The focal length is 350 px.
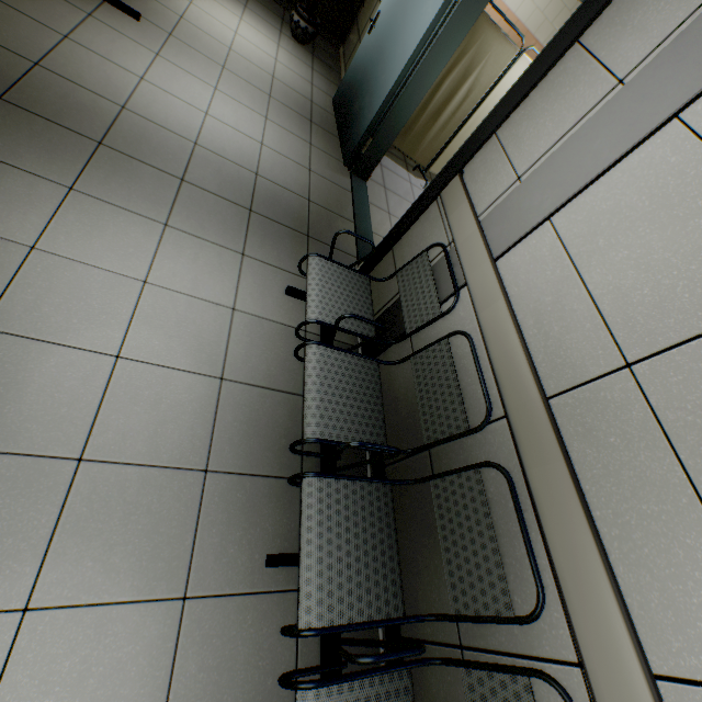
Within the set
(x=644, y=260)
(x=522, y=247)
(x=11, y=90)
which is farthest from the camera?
(x=11, y=90)

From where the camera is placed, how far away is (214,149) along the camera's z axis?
289 cm

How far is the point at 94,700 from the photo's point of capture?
1.17 metres

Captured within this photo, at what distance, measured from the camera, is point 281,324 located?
7.78ft

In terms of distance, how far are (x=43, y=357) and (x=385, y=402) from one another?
178cm

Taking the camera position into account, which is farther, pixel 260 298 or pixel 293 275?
pixel 293 275

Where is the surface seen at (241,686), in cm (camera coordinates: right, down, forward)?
(-43, 132, 138)

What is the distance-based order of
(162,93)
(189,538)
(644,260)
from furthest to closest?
1. (162,93)
2. (189,538)
3. (644,260)

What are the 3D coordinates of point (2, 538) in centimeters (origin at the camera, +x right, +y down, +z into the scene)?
(-122, 66, 123)

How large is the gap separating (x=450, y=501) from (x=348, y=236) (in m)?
2.55

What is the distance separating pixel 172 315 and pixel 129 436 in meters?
0.71

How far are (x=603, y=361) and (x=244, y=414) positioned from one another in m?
1.66

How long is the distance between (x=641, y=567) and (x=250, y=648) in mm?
1457

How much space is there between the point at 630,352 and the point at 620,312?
0.15 meters

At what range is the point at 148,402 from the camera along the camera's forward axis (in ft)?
5.57

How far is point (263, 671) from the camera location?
1436 mm

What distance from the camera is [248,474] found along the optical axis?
5.84 feet

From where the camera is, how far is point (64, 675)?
116cm

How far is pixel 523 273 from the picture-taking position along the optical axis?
162 centimetres

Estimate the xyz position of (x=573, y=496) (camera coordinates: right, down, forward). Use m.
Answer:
(0.74, 0.49, 1.17)

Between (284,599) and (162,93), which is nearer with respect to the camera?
(284,599)

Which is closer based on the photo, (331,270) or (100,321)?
(100,321)

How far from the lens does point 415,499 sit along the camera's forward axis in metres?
1.85
